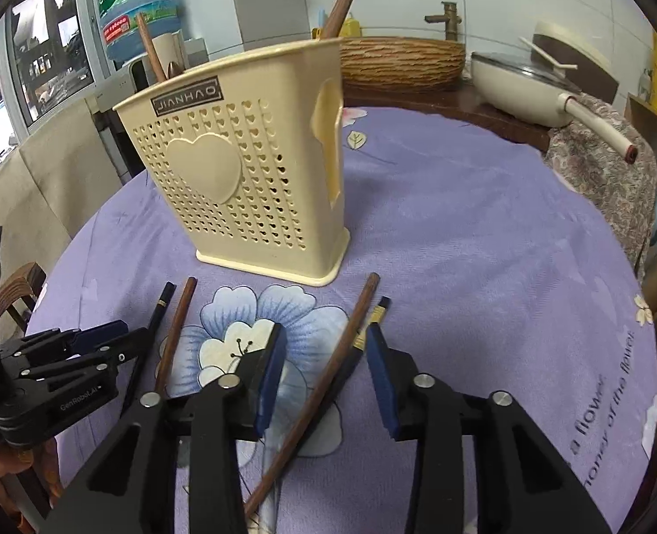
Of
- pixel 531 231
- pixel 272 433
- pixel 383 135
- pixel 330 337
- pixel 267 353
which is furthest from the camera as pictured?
pixel 383 135

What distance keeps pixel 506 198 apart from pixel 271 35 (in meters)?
0.875

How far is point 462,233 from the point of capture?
20.4 centimetres

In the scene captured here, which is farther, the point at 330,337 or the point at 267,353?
the point at 330,337

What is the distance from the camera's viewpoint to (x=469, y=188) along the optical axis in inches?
9.47

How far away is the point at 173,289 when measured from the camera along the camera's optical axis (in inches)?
8.18

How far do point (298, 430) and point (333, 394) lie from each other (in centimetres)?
2.9

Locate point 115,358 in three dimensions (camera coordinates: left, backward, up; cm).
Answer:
(13.7, -12.6, -6.0)

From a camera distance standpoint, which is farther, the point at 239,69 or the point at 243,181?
the point at 243,181

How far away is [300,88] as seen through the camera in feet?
0.304

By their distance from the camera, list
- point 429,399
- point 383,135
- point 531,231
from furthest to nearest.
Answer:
point 383,135 → point 531,231 → point 429,399

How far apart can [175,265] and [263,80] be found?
197 mm

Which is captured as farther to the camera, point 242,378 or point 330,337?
point 330,337

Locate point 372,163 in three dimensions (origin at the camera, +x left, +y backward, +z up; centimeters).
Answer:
(-5.2, -29.9, 12.1)

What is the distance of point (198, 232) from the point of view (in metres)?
0.200

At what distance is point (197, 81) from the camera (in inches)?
3.63

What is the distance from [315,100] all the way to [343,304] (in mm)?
128

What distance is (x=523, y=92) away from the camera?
0.338m

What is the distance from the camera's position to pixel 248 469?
0.380 feet

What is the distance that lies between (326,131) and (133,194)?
1.245ft

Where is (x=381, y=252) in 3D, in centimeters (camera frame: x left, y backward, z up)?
(-4.1, -20.8, 1.2)

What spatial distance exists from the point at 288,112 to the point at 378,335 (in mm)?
102

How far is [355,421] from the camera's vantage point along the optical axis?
0.131m
